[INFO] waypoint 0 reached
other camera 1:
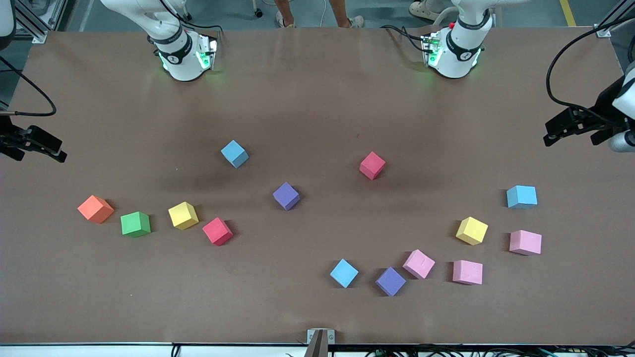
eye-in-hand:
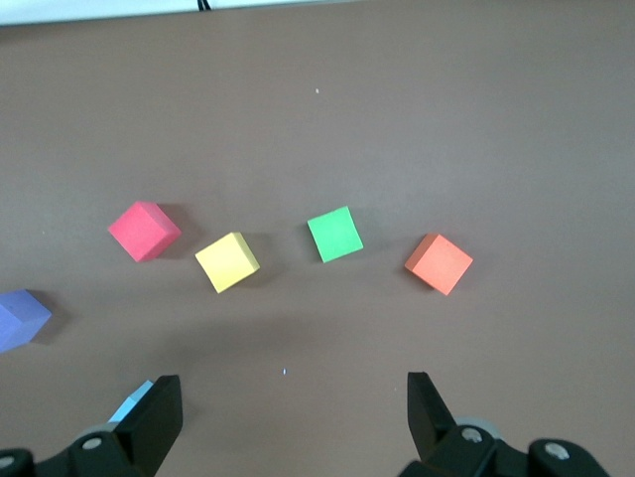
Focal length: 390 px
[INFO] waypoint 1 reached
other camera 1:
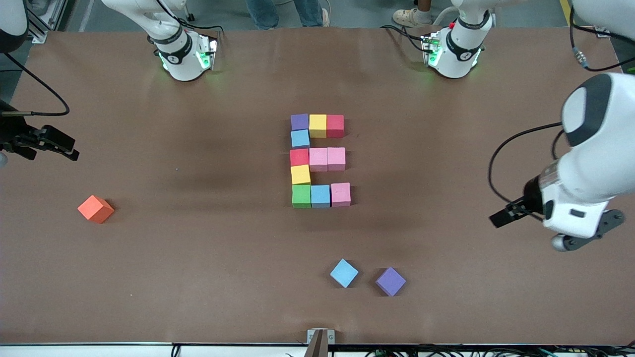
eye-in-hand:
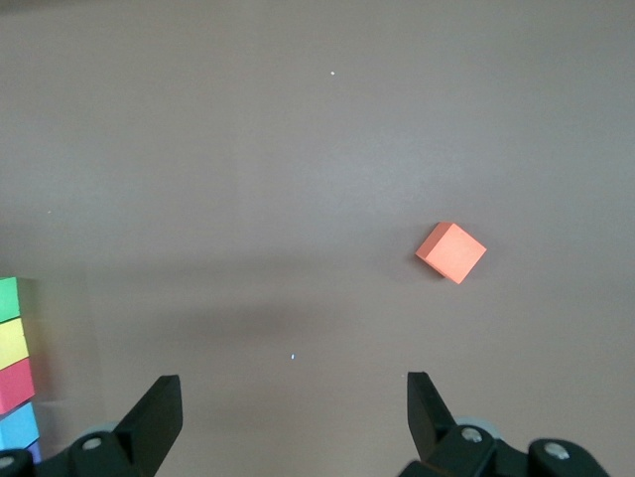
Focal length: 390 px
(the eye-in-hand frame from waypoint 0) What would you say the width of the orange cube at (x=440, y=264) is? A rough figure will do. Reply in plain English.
Measured across, the orange cube at (x=440, y=264) comes to 7 centimetres.
